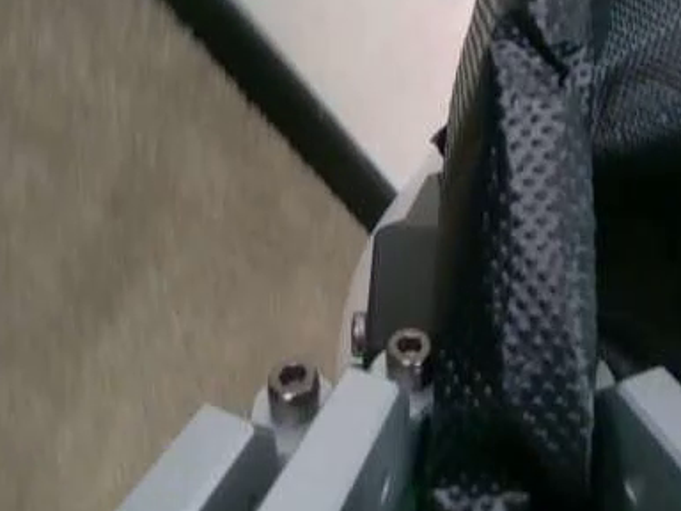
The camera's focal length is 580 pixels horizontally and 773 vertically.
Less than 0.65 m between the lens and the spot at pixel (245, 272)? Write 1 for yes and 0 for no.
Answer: 1
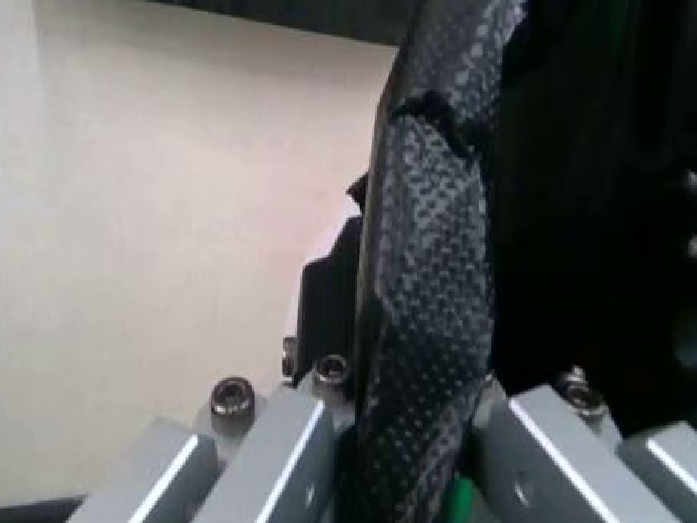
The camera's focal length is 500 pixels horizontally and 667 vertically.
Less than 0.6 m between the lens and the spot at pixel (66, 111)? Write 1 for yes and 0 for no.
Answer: 1
